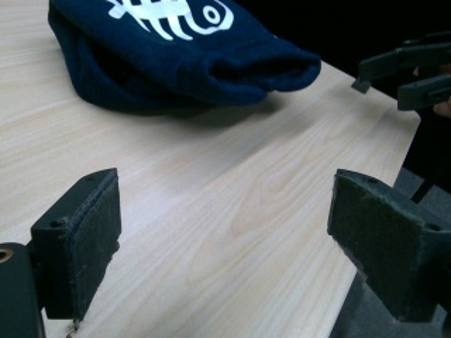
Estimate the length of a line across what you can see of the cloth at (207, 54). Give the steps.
Physical size ≈ 21.5 cm
Edge pixels: (64, 54), (314, 54)
Size in the image = 314 − 64 = 250 px
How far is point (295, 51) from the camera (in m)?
0.261
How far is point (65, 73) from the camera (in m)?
0.253
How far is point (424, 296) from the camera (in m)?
0.068
